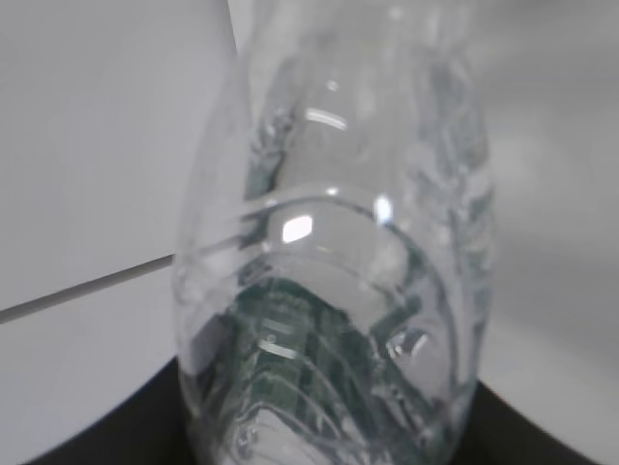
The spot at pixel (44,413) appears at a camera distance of 0.32 m.
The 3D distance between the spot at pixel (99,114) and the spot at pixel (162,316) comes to 0.15 m.
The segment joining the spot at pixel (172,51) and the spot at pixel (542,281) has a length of 0.29 m.
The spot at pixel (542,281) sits 0.22 m from the camera.
